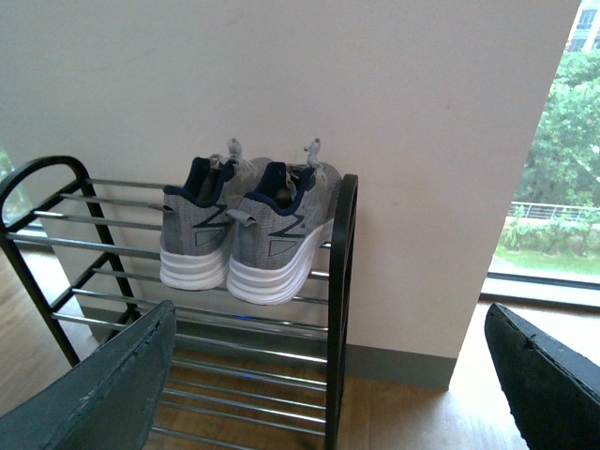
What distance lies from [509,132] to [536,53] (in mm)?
98

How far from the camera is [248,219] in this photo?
35.0 centimetres

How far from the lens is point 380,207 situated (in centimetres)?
58.6

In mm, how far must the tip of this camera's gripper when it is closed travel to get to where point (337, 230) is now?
251

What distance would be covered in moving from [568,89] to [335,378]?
0.788m

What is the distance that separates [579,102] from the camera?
0.801m

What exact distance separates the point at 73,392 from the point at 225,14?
516 millimetres

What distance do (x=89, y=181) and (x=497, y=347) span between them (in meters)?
0.665

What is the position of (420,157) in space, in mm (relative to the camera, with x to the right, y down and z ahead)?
(173, -103, 536)

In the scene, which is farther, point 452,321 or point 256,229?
point 452,321

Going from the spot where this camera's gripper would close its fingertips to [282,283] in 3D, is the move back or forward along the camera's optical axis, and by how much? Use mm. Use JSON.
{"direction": "forward", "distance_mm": 287}

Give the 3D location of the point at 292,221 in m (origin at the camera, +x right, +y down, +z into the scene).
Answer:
(-0.007, -0.008, 0.365)

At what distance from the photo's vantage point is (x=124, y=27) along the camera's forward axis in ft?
1.671

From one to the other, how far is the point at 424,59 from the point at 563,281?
98.1cm

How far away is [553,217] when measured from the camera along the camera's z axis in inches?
38.79

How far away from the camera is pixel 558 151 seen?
0.873 meters

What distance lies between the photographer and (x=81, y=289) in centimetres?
73.2

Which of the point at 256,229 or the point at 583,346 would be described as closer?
the point at 256,229

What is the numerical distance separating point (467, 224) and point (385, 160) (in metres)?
0.169

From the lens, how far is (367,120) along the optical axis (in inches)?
20.45

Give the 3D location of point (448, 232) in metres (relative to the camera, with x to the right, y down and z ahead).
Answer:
(0.236, 0.004, 0.594)

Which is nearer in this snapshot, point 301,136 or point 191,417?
point 301,136

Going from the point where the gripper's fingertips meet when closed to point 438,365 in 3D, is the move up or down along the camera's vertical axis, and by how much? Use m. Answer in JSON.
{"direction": "down", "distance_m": 0.268}

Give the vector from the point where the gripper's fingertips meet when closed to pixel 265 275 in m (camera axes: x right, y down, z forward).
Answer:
(-0.043, 0.024, 0.278)

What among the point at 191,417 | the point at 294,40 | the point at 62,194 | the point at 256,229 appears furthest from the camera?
the point at 191,417

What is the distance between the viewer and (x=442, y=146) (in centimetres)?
52.4

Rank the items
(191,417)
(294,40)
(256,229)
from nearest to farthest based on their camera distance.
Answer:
(256,229) → (294,40) → (191,417)
